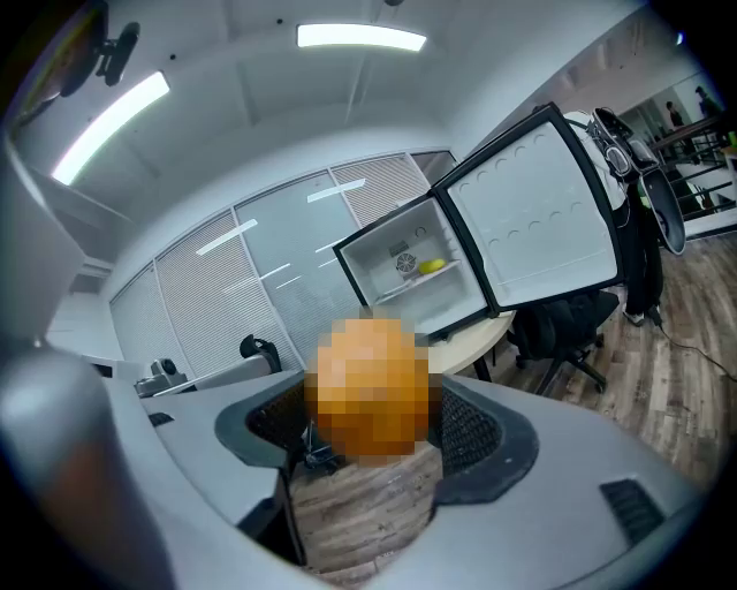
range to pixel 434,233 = 69 centimeters
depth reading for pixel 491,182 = 35 centimeters
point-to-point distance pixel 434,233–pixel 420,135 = 252 centimeters
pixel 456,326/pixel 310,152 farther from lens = pixel 310,152
